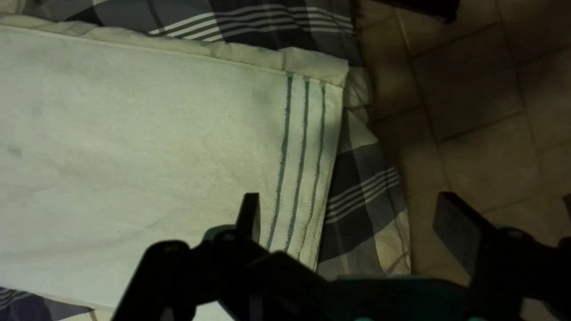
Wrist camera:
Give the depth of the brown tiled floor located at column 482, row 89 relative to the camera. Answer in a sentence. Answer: Along the camera's viewing axis, the brown tiled floor located at column 482, row 89 is 1.037 meters out.
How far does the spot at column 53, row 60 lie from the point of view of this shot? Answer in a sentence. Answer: The spot at column 53, row 60 sits 0.433 meters from the camera.
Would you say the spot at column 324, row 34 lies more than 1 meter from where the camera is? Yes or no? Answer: no
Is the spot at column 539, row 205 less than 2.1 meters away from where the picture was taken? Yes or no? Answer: yes
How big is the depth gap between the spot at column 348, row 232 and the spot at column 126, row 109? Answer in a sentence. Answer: The depth offset of the spot at column 348, row 232 relative to the spot at column 126, row 109 is 0.091 meters.
